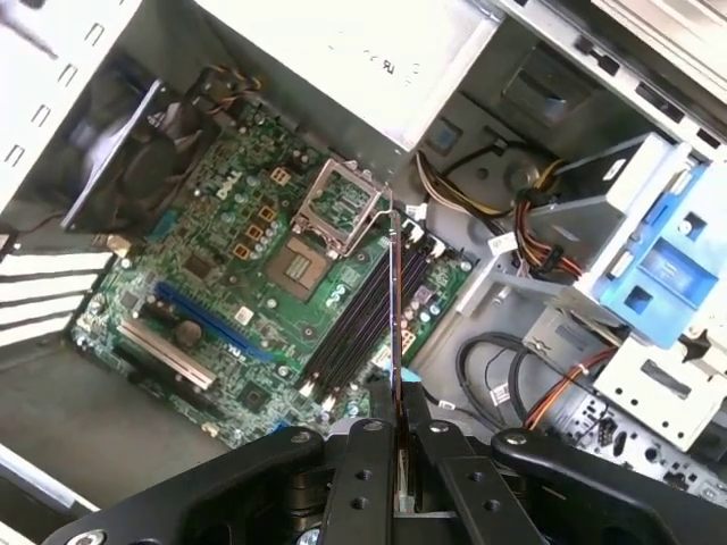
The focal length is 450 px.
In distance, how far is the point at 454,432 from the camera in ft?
0.389

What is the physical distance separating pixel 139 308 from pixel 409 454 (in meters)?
0.311

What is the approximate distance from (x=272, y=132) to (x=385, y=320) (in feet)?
0.577

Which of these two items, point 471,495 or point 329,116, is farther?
point 329,116

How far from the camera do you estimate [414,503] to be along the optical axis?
0.121 m

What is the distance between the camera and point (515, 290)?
1.236ft

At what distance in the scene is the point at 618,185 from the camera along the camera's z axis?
0.220m

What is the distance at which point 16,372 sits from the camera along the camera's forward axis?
30.4cm

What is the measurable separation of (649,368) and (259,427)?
11.32 inches

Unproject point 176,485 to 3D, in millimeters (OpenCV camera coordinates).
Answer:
(-37, 41, 89)

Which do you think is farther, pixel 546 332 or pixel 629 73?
pixel 546 332

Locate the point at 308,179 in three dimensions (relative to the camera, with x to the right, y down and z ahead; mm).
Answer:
(-45, -79, 360)

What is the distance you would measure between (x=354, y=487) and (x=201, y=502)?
0.096 ft

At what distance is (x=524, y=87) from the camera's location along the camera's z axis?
21.9 cm

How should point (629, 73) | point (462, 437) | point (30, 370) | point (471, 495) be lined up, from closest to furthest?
point (471, 495)
point (462, 437)
point (629, 73)
point (30, 370)

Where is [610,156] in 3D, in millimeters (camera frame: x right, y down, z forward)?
(137, -68, 248)

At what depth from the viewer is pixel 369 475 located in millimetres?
91

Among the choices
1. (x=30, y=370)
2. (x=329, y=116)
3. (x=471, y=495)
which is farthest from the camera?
(x=30, y=370)

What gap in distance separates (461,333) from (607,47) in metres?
0.238

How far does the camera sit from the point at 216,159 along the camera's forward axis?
360 millimetres

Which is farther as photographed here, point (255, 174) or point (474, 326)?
point (474, 326)

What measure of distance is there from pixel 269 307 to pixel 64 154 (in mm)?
184

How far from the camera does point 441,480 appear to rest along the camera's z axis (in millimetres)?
92
